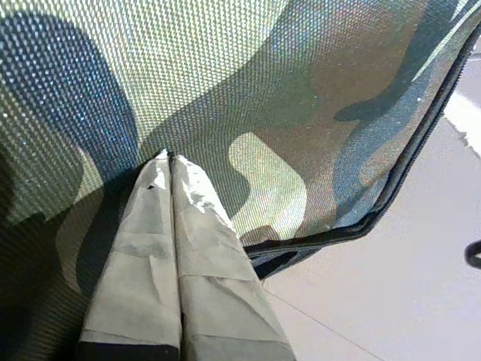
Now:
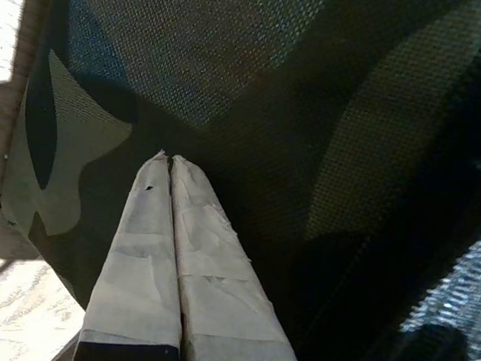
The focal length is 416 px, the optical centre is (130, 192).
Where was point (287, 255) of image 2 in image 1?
out of view
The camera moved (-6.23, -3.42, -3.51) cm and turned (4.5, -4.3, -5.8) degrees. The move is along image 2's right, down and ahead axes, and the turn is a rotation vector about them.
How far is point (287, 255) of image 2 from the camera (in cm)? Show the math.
Match in image 1: out of view, so can't triangulate
Depth by eye ≈ 10.8 cm
